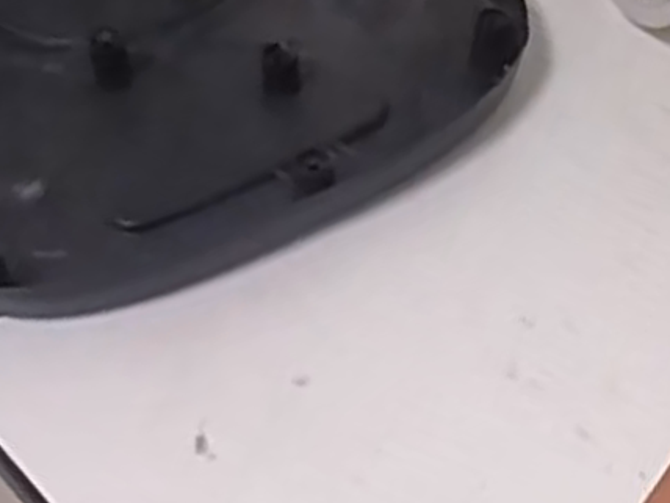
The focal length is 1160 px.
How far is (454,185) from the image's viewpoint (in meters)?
0.365

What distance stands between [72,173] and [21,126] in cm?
2.9

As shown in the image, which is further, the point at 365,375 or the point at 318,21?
the point at 318,21

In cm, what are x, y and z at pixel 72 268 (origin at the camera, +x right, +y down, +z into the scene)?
(-7.6, 0.5, 33.8)

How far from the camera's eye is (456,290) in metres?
0.345

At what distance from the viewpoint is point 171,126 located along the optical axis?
1.226 feet

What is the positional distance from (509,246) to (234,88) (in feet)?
0.348

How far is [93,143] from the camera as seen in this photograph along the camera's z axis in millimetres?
369

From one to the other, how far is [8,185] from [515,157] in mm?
160

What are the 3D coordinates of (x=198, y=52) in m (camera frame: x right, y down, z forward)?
(-0.047, -0.069, 0.399)

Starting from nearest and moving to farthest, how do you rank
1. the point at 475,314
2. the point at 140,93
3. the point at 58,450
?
1. the point at 58,450
2. the point at 475,314
3. the point at 140,93

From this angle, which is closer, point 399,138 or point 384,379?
point 384,379

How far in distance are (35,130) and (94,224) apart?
0.047m

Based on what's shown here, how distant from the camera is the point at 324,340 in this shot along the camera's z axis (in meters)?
0.330

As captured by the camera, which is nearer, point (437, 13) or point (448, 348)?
point (448, 348)

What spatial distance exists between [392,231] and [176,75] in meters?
0.096

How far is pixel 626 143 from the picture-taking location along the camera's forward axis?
37.4cm

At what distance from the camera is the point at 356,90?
38.3 cm

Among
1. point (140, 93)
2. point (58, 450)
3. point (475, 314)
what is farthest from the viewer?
point (140, 93)

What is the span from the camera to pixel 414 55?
0.388 meters

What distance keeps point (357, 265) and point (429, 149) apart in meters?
0.050

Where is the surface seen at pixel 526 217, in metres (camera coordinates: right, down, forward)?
(0.060, -0.011, 0.359)

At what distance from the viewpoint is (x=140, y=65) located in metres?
0.392
